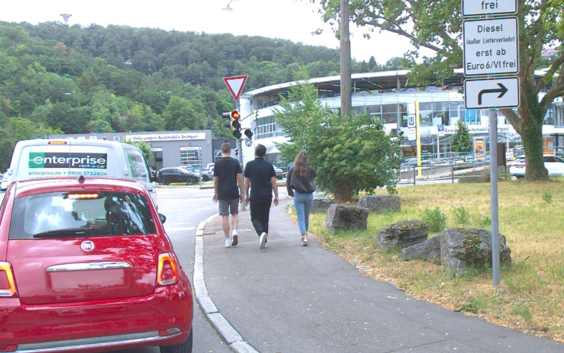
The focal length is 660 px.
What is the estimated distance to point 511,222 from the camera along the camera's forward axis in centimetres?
1323

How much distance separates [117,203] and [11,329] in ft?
5.15

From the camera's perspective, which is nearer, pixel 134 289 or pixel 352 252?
pixel 134 289

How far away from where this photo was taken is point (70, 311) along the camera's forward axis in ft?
23.5

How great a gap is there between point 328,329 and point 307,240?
210 inches

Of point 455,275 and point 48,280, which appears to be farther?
point 455,275

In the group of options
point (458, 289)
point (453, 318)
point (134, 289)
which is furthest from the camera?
point (458, 289)

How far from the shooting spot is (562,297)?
21.3ft

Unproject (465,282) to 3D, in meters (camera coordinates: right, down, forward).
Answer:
(2.10, 1.16, 7.43)

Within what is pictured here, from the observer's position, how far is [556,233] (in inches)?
432

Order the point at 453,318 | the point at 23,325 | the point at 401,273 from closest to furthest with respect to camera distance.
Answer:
1. the point at 23,325
2. the point at 453,318
3. the point at 401,273

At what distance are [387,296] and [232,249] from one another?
191 inches

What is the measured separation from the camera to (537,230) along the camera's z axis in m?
11.6

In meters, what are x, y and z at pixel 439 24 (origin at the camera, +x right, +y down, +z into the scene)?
(1.75, -1.61, 7.30)

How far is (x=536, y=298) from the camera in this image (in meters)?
6.59

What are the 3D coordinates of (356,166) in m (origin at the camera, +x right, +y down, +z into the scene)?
(2.15, -0.27, 18.97)

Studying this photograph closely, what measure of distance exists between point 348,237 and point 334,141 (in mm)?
7919

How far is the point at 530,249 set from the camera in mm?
9471

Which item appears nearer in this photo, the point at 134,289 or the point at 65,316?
the point at 134,289

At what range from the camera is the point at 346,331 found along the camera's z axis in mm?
5912

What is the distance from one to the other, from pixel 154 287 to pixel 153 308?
0.16 m

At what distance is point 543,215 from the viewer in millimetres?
13455

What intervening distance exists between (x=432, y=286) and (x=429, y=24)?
285 cm
